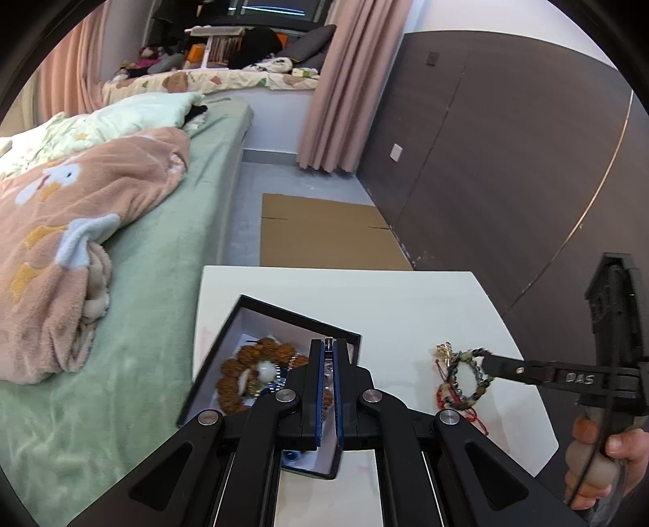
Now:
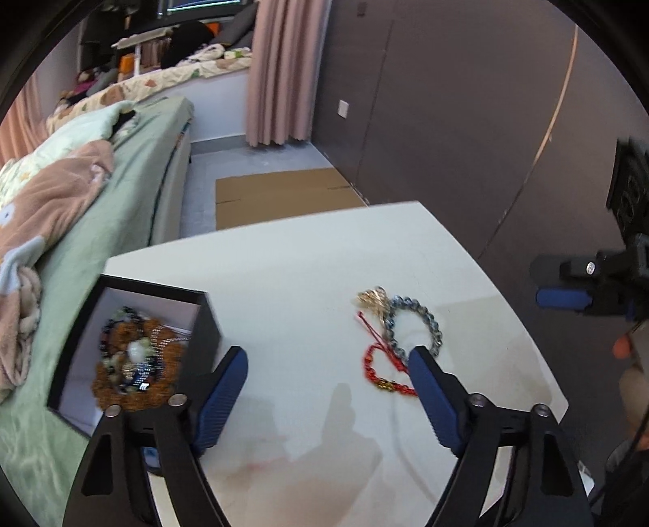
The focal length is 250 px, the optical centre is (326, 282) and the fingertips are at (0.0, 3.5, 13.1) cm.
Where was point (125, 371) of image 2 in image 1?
[249, 387]
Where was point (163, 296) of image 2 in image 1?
[298, 325]
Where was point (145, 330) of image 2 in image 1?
[280, 355]
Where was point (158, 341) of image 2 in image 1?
[293, 365]
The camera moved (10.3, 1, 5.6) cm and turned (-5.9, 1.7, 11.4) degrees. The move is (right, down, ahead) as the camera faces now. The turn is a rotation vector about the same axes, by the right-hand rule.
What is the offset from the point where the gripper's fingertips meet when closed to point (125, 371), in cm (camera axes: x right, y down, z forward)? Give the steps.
Same point in image 1: (249, 387)
Lens distortion: too large to triangulate
Depth ≈ 13.3 cm
Right of the camera ≈ -15.1 cm
Down from the camera ≈ 6.7 cm
From the fingertips = (right, down, depth) − fingertips = (-15.1, 6.7, 13.3) − (0.0, 3.5, 13.1) = (-15.1, 3.2, 0.2) cm
If I closed now, would that point be between the fingertips? no
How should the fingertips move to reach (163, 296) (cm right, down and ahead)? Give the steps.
Same point in image 1: (298, 325)
Lens distortion: too large to triangulate
Depth ≈ 14.8 cm
Right of the camera ≈ -11.4 cm
Down from the camera ≈ 1.0 cm
From the fingertips = (right, down, depth) − fingertips = (-11.4, 1.0, 14.8) − (0.0, 3.5, 13.1) = (-11.4, -2.5, 1.7) cm
If I closed now, would that point be between the fingertips? no
